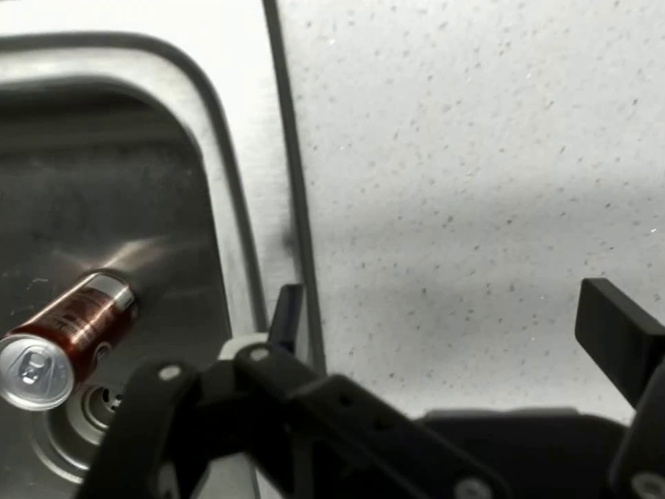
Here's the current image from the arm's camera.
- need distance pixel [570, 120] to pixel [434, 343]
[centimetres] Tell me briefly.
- The real-world distance between pixel [570, 120] and pixel [434, 343] is approximately 13.7 centimetres.
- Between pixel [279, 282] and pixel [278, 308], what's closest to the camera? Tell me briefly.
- In the comparison between pixel [279, 282] and pixel [278, 308], the closer to the camera is pixel [278, 308].
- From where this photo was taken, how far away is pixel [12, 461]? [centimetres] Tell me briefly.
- Pixel [12, 461] sits 45.7 centimetres from the camera.
